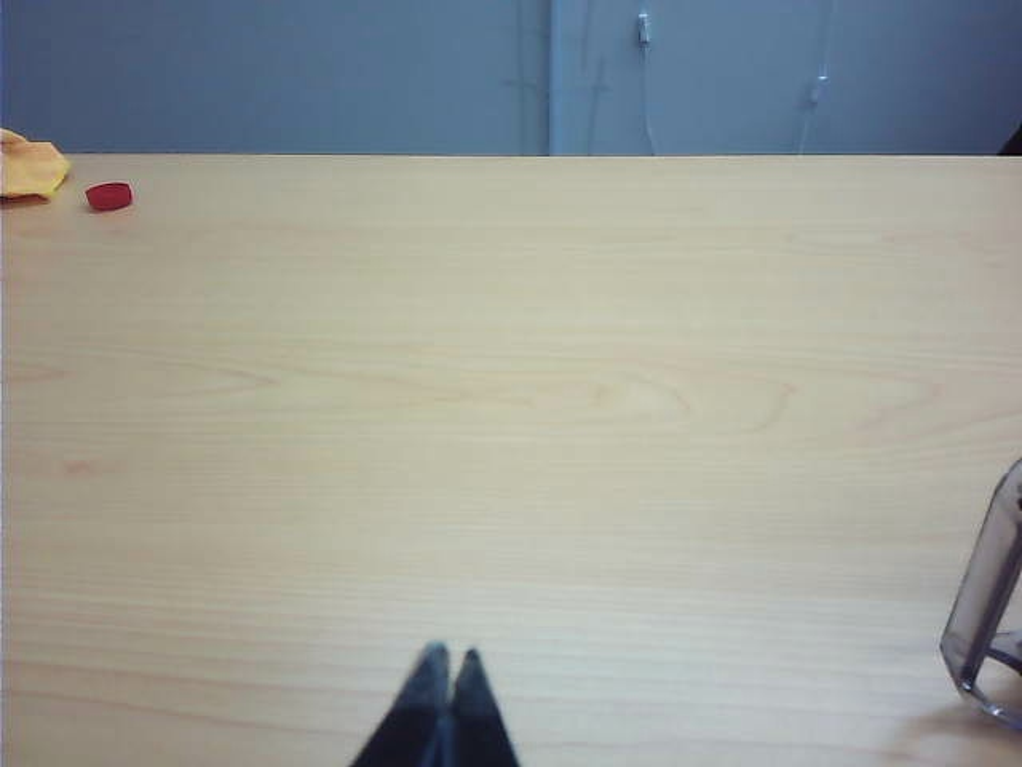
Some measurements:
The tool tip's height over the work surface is 12.8 centimetres.
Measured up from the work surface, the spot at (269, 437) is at 0.0 centimetres.
